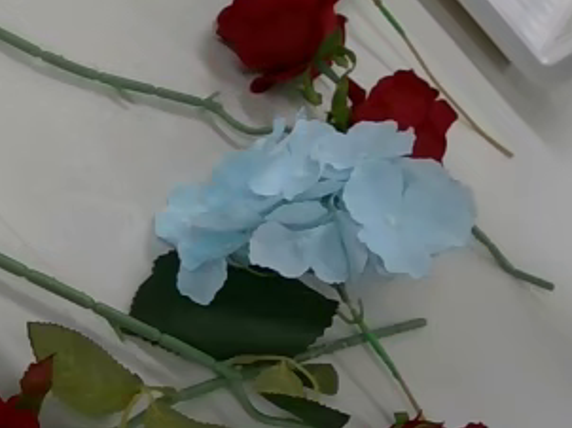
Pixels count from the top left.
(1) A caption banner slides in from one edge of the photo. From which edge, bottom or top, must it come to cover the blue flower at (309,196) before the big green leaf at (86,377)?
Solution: Top.
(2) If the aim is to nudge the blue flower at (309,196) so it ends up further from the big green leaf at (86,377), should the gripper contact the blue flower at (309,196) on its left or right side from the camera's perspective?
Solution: Left.
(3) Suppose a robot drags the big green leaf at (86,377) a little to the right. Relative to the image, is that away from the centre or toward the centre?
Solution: Toward the centre.
